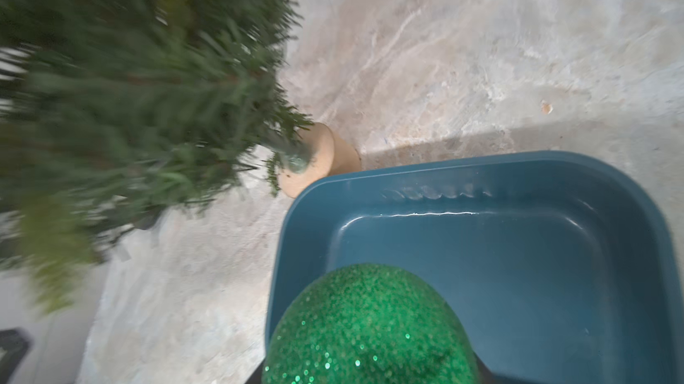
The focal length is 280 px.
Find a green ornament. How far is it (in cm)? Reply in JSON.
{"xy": [372, 368], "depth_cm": 5.8}
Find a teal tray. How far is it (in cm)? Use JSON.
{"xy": [535, 236], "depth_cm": 20.4}
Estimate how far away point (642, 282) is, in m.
0.14
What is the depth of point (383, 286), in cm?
6.7
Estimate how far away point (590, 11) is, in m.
0.22
